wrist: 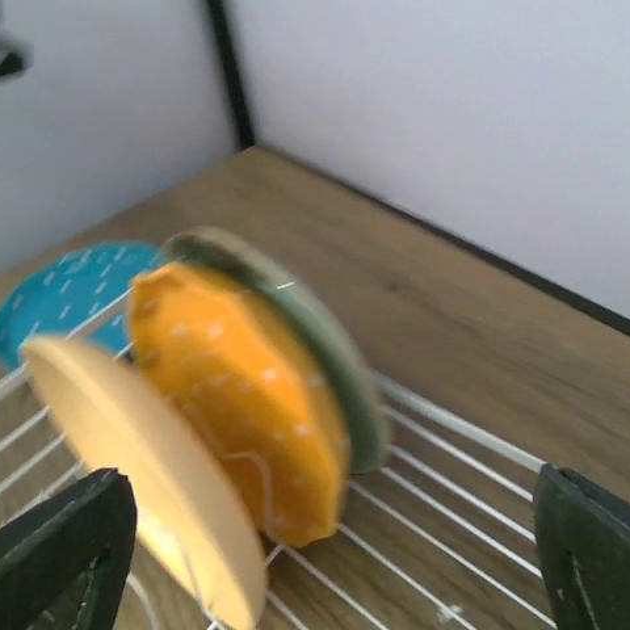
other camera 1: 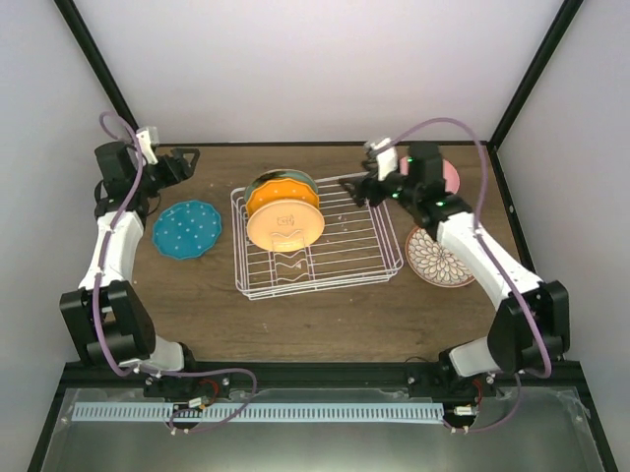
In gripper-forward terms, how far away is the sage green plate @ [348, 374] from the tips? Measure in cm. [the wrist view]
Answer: 15.8
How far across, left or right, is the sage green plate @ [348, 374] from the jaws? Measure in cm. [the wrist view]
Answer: 0.8 to the right
